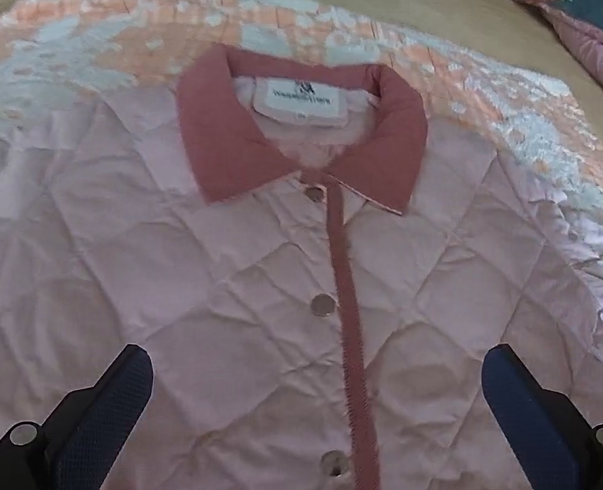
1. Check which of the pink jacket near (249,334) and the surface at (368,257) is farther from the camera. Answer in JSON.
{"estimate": "surface at (368,257)"}
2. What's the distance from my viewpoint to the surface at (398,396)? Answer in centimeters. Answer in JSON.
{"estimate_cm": 23.0}
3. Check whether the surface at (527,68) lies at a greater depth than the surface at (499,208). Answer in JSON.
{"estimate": true}
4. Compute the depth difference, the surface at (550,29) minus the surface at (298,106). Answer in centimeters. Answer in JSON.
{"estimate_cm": 50.3}
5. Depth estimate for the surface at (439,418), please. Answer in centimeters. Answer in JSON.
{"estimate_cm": 22.3}
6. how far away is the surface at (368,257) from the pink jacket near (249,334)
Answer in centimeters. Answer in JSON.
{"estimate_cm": 10.3}
